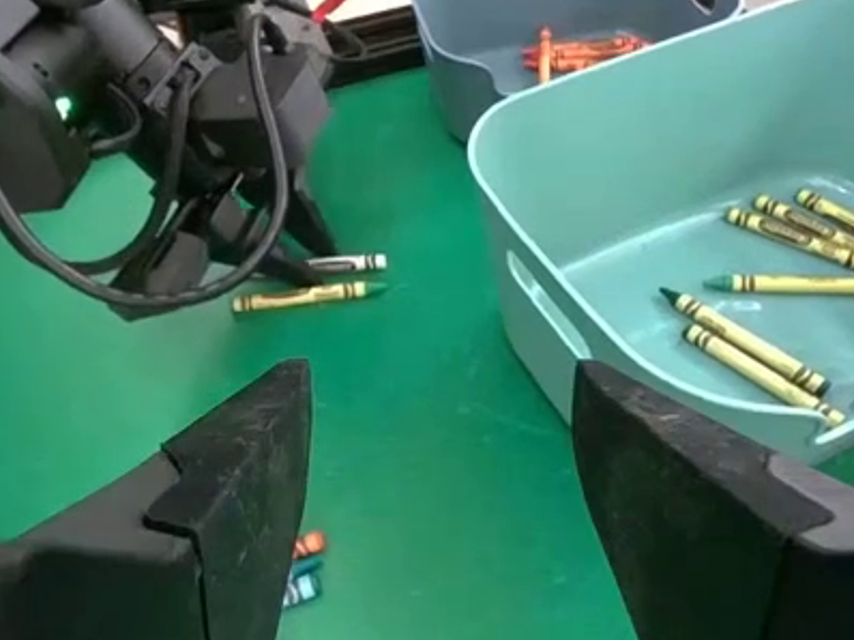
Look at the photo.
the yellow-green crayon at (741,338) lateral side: Right.
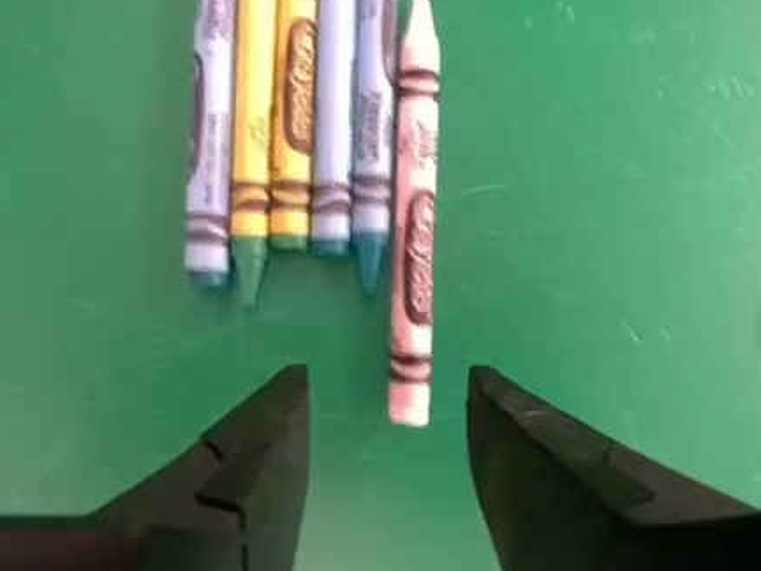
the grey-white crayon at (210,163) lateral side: Left.
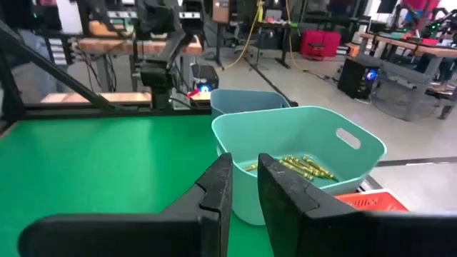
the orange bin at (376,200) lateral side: Right.
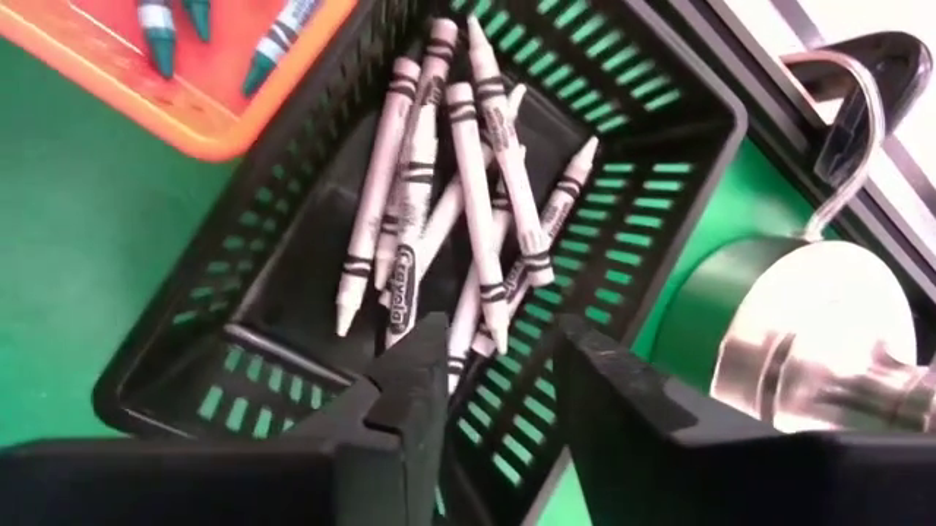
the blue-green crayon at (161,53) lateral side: Left.
